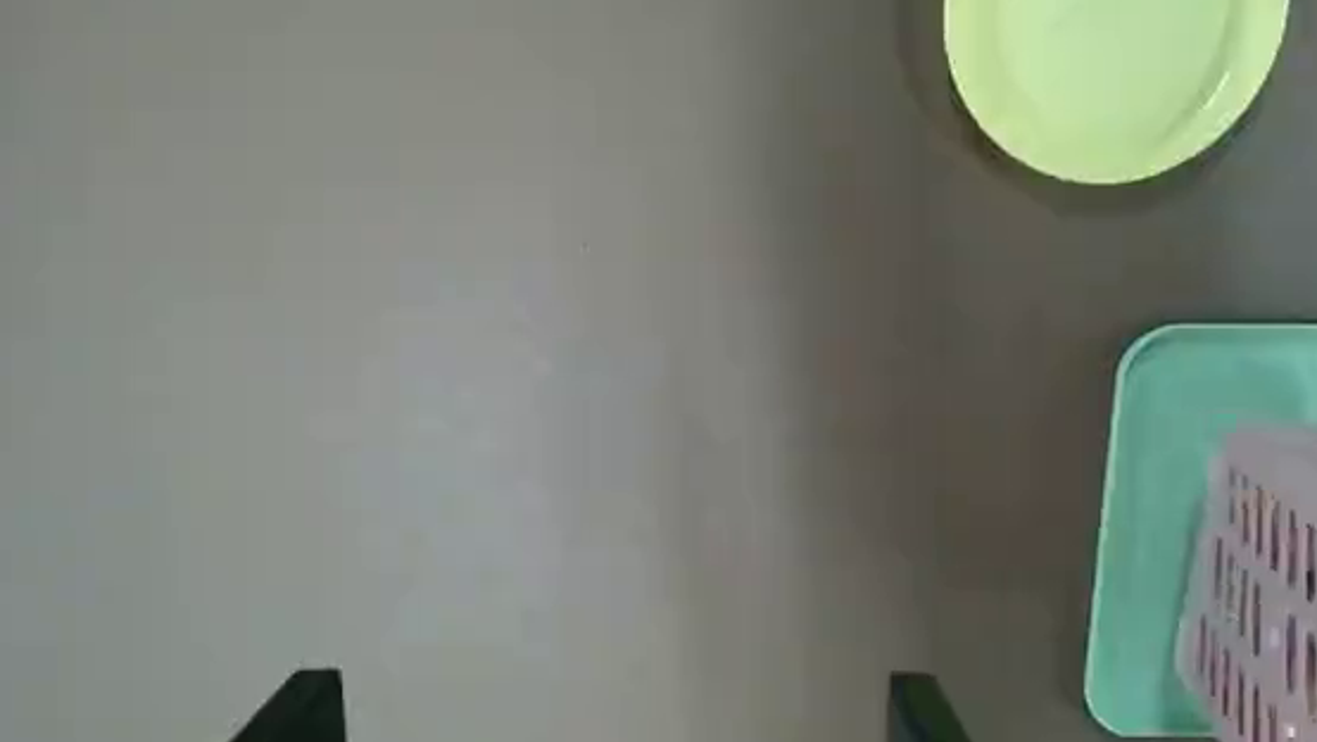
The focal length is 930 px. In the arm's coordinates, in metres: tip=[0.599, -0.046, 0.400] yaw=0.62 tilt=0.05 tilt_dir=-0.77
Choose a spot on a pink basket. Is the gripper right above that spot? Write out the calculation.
Pink basket: pixel (1301, 636)
Where the gripper would land: (660, 356)
Offset right in the picture ≈ 0.287 m
Offset up in the picture ≈ -0.105 m
Picture right, in the arm's axes = (cos(yaw), sin(yaw)) = (cos(0.62), sin(0.62)) = (0.814, 0.581)
Picture up, in the arm's axes = (-sin(yaw), cos(yaw)) = (-0.581, 0.814)
Move = offset right × picture right + offset up × picture up = 0.287 × (0.814, 0.581) + (-0.105) × (-0.581, 0.814) = (0.295, 0.081) m
Goal = tip + move = (0.599, -0.046) + (0.295, 0.081) = (0.894, 0.035) m
Length of the move = √(0.295² + 0.081²) = 0.306 m
Lined up (within 0.02 m)? 0.306 ≥ 0.02, so no
